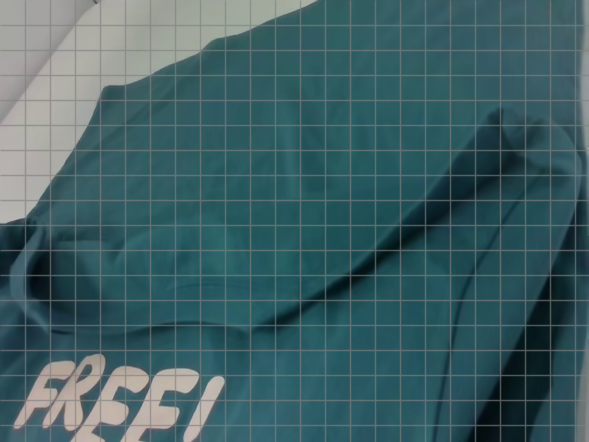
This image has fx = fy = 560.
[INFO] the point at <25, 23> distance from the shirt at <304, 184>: 88.9 centimetres
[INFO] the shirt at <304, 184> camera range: 37.0 centimetres
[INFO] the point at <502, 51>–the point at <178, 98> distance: 34.8 centimetres
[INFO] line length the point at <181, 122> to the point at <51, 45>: 67.3 centimetres
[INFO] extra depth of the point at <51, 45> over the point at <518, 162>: 77.8 centimetres
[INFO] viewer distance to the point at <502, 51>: 34.9 centimetres
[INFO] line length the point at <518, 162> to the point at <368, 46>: 19.6 centimetres
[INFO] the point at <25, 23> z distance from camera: 102.2 centimetres
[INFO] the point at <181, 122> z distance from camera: 54.4 centimetres
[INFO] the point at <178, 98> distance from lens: 58.7 centimetres
